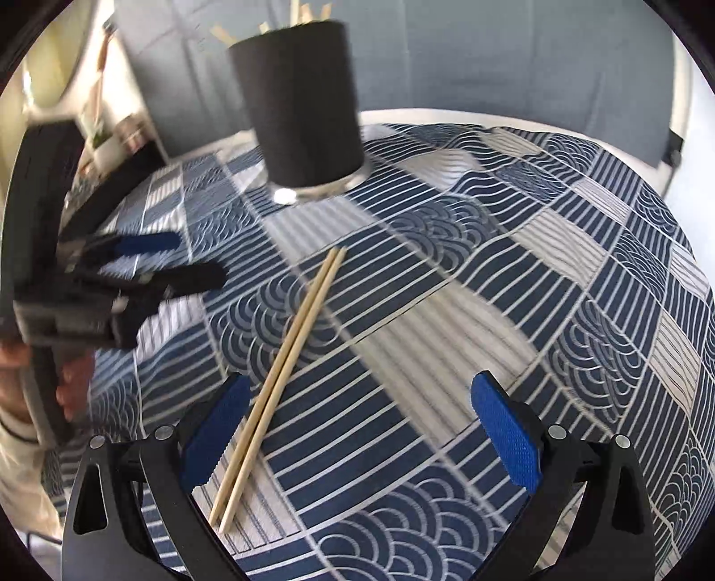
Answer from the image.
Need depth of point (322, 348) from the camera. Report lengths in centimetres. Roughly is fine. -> 15 cm
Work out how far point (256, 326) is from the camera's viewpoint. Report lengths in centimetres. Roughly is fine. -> 17 cm
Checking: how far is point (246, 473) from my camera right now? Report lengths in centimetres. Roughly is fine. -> 11 cm
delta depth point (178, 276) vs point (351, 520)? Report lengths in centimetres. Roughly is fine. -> 2 cm
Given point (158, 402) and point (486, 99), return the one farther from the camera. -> point (486, 99)
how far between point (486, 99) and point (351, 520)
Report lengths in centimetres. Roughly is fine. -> 54 cm
